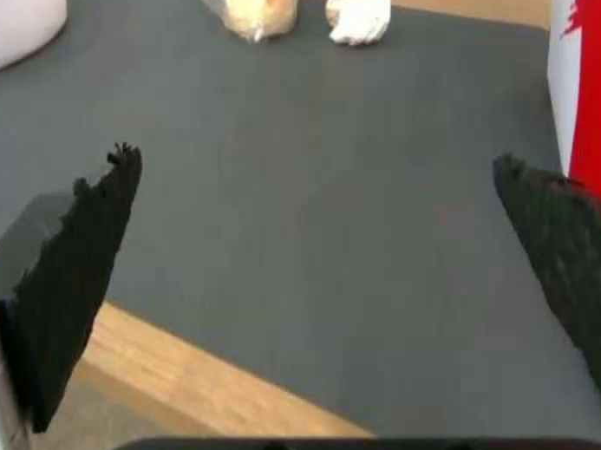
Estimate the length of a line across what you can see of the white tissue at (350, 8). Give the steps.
Physical size ≈ 6.6 cm
Endpoints: (326, 8), (390, 8)
Size in pixels = 390 − 326 = 64 px
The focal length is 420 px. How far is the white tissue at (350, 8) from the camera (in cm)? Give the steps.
Distance from the camera = focal length × physical size ÷ size in pixels = 420 × 6.6 ÷ 64 = 43.3 cm
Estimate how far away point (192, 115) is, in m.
0.361
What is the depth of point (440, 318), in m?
0.229
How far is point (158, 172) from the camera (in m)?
0.314
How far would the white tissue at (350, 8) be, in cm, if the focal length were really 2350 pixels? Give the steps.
Distance from the camera = focal length × physical size ÷ size in pixels = 2350 × 6.6 ÷ 64 = 242.3 cm
